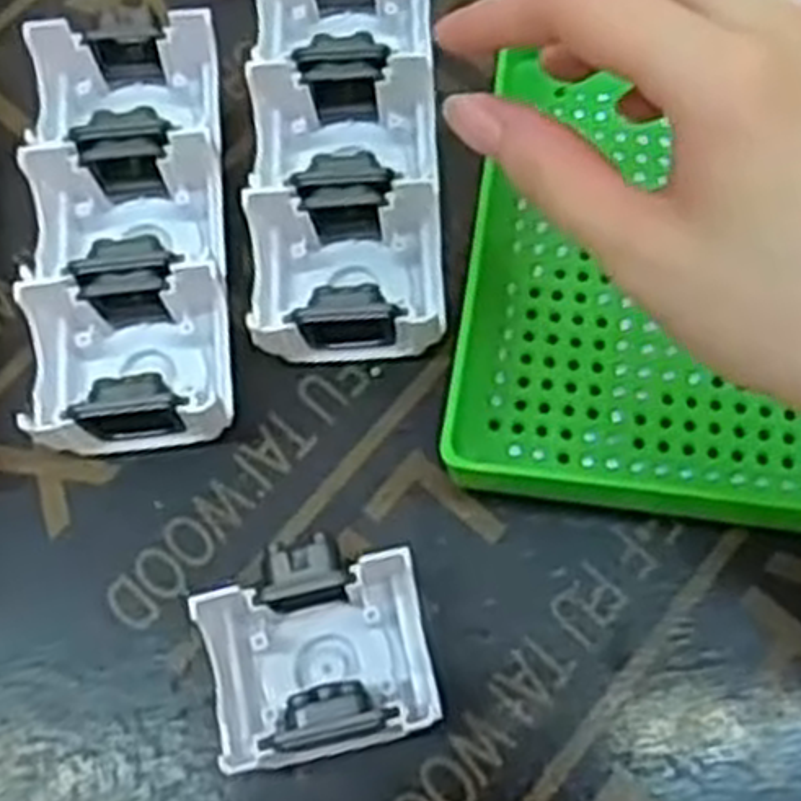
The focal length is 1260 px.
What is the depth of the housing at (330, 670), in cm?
33.5
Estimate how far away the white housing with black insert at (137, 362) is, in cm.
36.9
